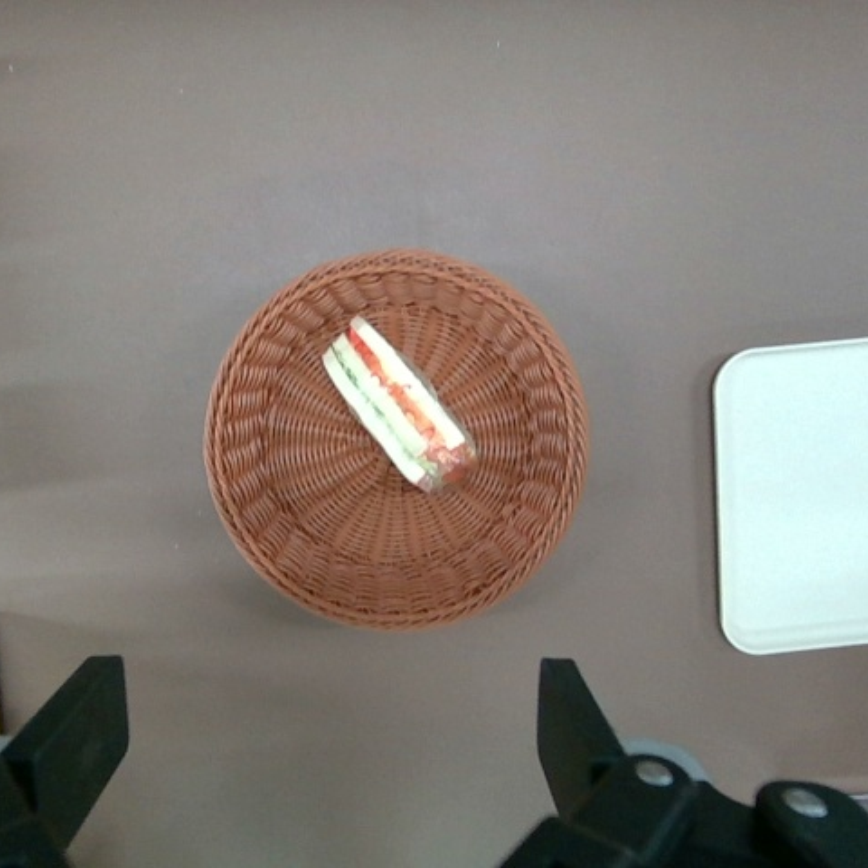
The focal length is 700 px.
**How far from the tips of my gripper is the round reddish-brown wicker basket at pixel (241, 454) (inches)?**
16.2 inches.

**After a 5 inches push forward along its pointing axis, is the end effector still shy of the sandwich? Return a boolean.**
True

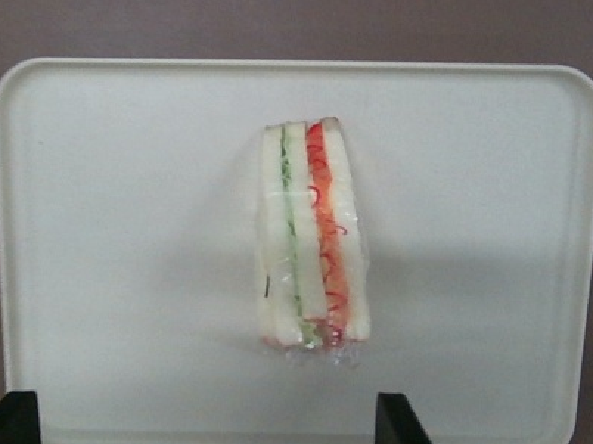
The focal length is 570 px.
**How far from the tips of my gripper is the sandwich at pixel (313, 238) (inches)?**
6.7 inches.

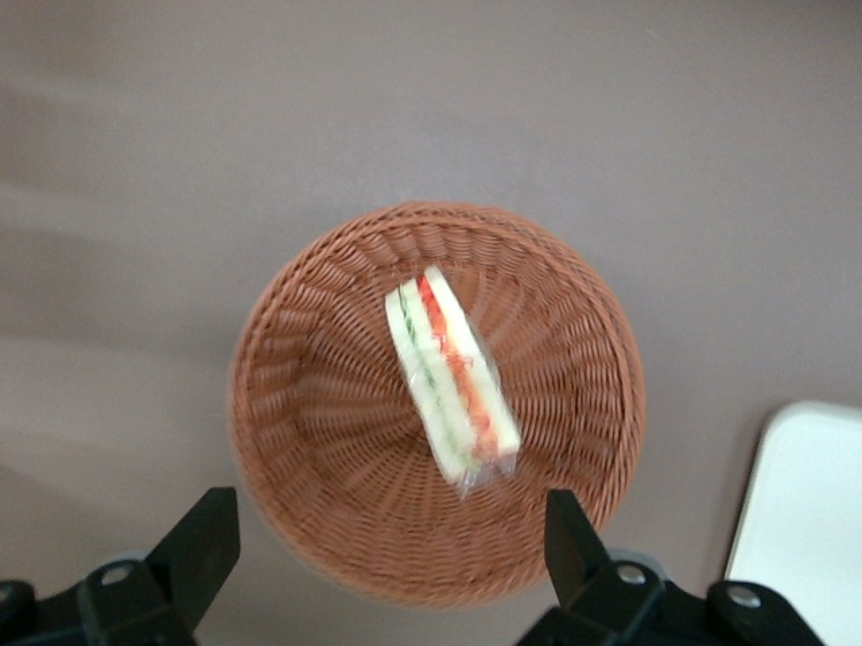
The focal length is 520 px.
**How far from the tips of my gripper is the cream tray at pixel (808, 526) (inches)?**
17.1 inches.

